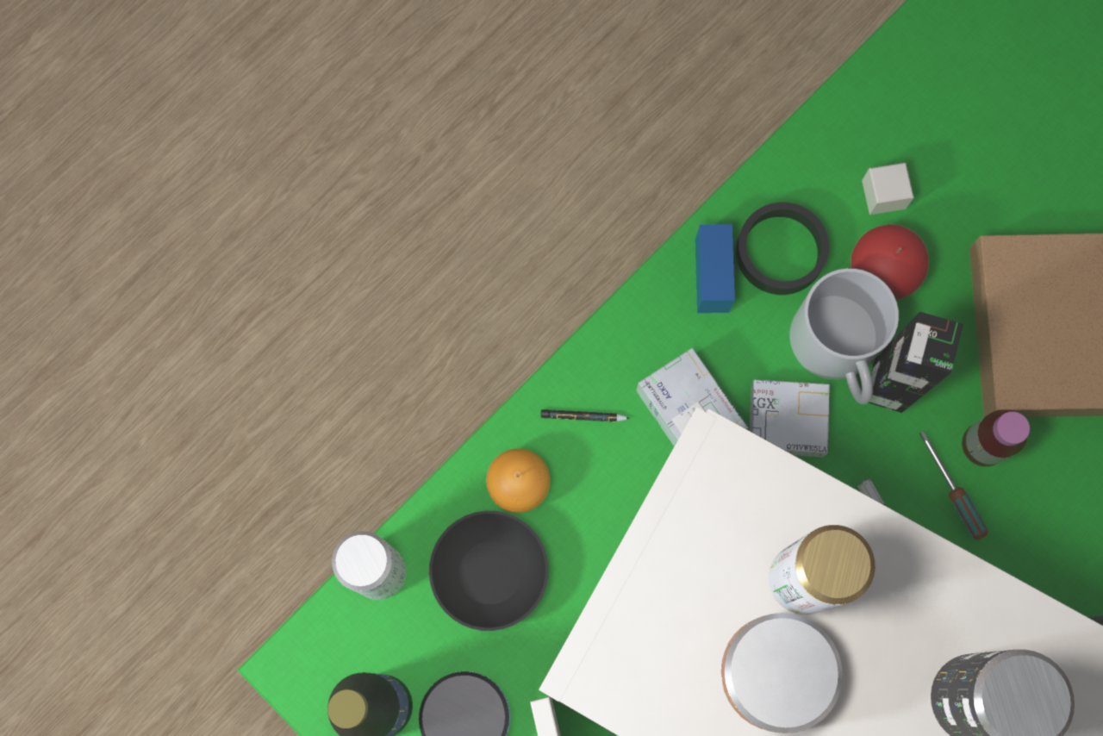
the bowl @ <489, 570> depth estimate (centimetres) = 139
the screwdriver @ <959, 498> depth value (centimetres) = 139
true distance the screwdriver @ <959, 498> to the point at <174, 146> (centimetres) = 145
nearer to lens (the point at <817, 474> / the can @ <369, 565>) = point at <817, 474>
